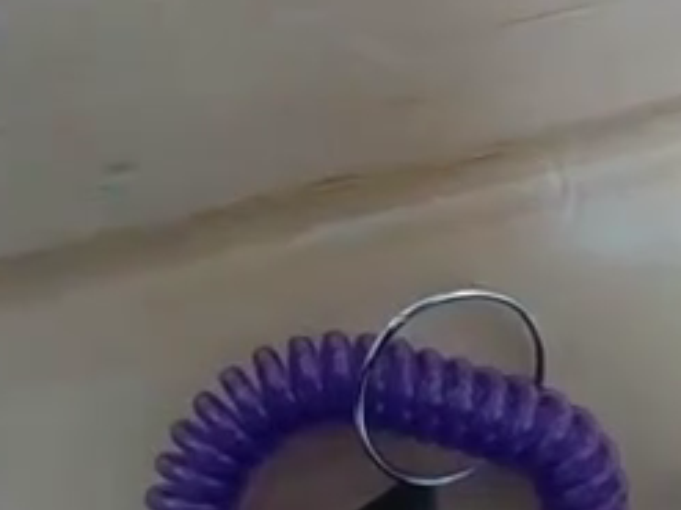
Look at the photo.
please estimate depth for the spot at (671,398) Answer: 10.2 centimetres
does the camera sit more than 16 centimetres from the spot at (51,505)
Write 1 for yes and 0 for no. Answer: 0
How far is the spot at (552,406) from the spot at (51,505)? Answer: 6.0 centimetres
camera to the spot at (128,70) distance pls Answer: 10.2 centimetres
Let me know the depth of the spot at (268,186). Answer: 10.2 centimetres
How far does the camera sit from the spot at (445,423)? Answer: 9.4 centimetres
